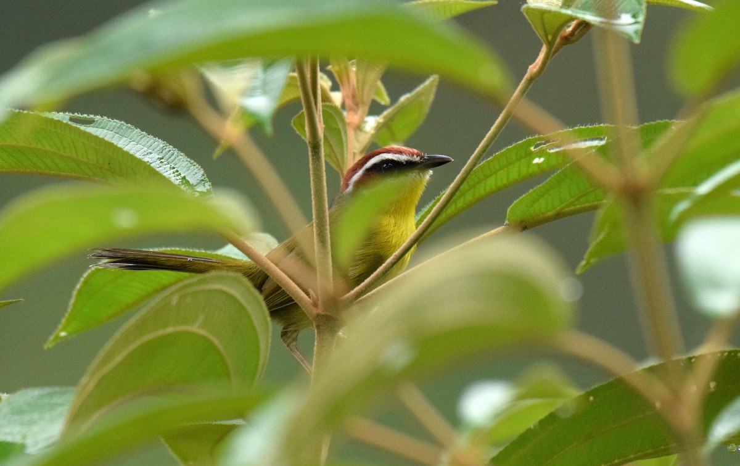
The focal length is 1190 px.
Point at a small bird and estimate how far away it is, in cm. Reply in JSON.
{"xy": [303, 255], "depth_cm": 36.2}
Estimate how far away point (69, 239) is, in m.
0.18
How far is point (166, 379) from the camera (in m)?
0.21
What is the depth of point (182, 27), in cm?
17.2
